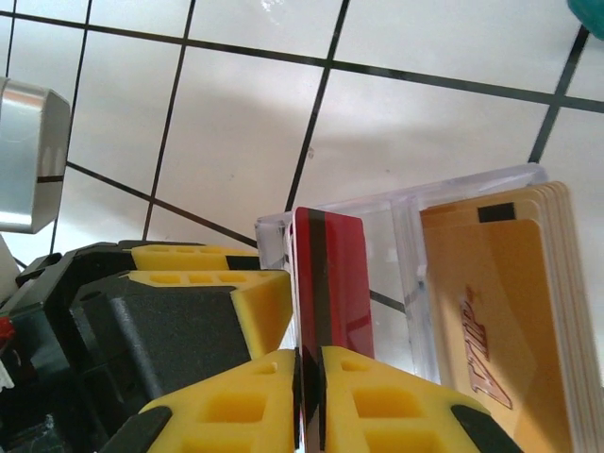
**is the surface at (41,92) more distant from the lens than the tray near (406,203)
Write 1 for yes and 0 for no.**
0

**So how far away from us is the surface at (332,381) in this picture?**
7.1 centimetres

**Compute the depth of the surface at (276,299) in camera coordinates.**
14.2 centimetres

